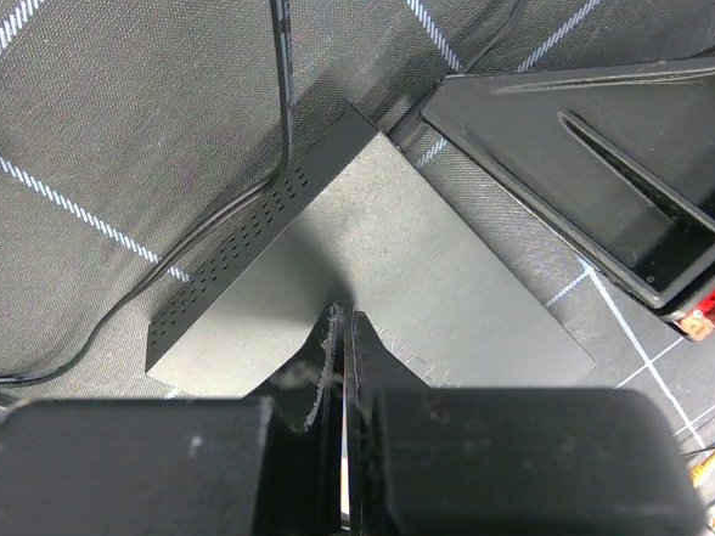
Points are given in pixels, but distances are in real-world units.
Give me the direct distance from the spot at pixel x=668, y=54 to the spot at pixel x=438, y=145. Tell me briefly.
9.0 cm
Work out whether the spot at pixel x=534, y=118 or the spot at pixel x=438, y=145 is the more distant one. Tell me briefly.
Farther: the spot at pixel x=438, y=145
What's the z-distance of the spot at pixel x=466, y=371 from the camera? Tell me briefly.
Depth: 18.2 cm.
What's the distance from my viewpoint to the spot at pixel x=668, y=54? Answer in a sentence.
I'd say 16.6 cm.
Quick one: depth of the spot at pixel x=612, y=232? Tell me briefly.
Roughly 12.9 cm from the viewpoint.
